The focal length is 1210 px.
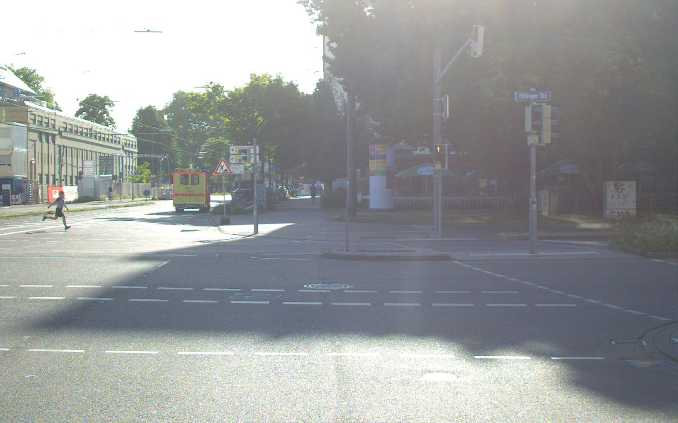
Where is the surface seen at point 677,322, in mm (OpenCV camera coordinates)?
(4121, 1385, 14647)

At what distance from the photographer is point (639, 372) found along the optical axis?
10759 millimetres

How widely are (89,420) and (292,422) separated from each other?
1363 mm

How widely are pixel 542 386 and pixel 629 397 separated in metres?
0.77

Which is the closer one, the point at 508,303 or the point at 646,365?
the point at 646,365

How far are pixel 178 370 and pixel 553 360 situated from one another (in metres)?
3.59

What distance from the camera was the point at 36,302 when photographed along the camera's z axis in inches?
625

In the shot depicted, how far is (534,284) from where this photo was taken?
1939 centimetres

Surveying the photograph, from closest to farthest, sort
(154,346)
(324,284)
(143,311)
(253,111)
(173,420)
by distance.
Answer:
1. (173,420)
2. (154,346)
3. (143,311)
4. (324,284)
5. (253,111)

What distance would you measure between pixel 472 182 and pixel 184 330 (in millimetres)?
65145

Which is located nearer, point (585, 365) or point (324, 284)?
point (585, 365)

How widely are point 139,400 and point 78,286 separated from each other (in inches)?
382

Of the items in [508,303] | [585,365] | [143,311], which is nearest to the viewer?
[585,365]

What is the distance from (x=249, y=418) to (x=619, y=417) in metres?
2.65

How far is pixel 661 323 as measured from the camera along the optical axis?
47.6ft

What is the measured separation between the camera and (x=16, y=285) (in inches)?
730

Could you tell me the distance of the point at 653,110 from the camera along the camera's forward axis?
143 ft

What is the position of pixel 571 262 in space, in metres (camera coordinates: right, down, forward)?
(4.55, 1.08, 23.47)

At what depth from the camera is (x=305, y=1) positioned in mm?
52021

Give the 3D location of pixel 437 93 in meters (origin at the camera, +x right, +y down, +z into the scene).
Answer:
(3.96, -4.43, 47.43)

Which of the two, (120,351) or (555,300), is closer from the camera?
(120,351)

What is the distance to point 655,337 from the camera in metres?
13.3

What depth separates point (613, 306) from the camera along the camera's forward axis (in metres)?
16.4
